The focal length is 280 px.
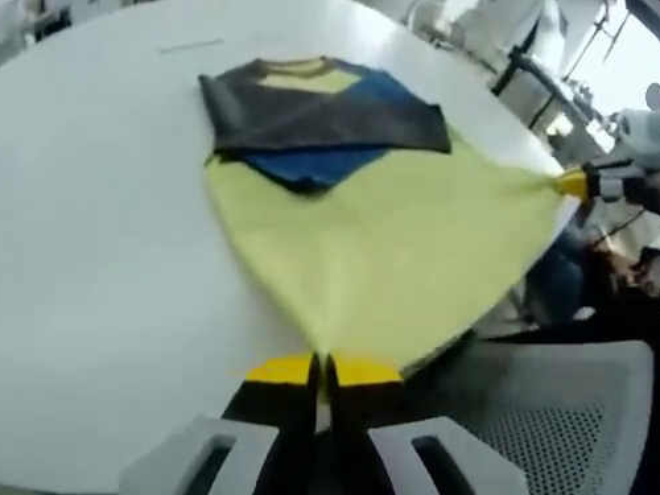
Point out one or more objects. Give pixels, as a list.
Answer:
- grey mesh chair [533, 433]
- white round table [45, 229]

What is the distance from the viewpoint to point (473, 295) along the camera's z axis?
8.80 inches

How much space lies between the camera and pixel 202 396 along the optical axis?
153mm

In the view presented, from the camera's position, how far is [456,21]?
2.351m

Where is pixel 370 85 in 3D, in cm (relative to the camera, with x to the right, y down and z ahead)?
(6.5, -25.3, 38.4)

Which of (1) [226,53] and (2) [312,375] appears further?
(1) [226,53]

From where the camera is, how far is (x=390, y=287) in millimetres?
211

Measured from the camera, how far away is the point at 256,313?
19.1cm

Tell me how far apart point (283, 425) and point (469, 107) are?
59.1cm

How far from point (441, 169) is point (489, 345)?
21.4 cm

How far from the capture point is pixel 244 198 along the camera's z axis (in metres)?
0.234

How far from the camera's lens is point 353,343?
0.591 ft

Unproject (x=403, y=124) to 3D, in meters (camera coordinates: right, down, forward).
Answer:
(0.100, -0.164, 0.344)

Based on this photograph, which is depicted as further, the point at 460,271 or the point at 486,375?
the point at 460,271

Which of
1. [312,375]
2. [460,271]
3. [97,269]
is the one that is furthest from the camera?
[460,271]

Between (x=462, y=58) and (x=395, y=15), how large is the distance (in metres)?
2.108

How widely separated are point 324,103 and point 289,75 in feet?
0.271

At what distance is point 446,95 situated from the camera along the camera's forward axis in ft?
1.497
